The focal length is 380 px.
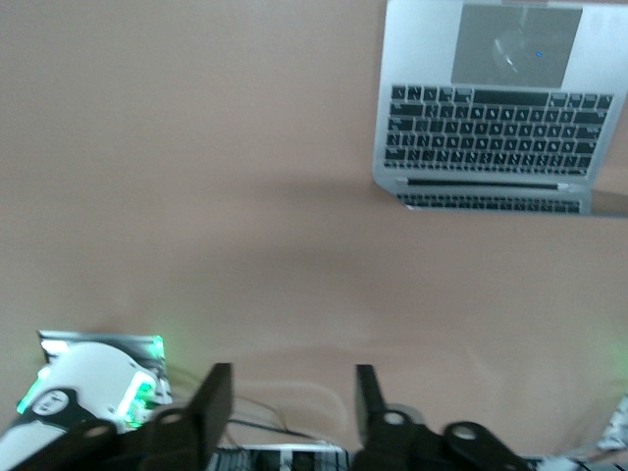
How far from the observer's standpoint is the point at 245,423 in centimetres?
69.4

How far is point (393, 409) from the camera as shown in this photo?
0.120m

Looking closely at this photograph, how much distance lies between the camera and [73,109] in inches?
18.33

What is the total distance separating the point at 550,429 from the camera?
711 millimetres

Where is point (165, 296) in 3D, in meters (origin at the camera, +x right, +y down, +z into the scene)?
(-0.232, 0.087, 0.580)

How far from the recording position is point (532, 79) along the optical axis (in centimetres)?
44.8

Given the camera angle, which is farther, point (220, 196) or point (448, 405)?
point (448, 405)

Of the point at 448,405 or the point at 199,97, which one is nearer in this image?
the point at 199,97

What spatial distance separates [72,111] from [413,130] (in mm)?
425

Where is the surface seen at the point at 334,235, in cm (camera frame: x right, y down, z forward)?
(2.4, -0.5, 53.9)

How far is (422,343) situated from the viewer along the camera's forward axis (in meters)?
0.620

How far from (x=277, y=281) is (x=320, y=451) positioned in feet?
1.276

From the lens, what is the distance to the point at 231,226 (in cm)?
53.2

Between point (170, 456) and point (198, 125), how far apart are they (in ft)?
1.468

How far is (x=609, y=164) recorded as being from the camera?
49.3 cm

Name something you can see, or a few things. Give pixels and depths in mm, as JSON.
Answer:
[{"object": "laptop", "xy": [490, 109], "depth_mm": 462}]

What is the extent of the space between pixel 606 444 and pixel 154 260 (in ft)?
2.934

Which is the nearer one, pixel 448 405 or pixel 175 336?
pixel 175 336
